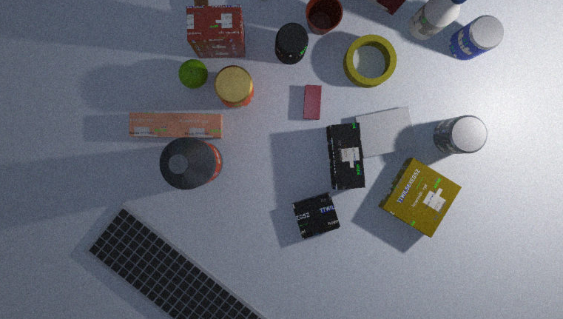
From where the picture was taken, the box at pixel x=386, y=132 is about 113.6cm away.
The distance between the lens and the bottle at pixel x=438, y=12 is 100.1cm.
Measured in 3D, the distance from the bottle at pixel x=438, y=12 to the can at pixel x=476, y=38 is 10.0cm.
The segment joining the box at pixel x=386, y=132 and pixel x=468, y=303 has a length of 40.1cm.
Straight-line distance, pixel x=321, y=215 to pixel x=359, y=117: 21.7cm.
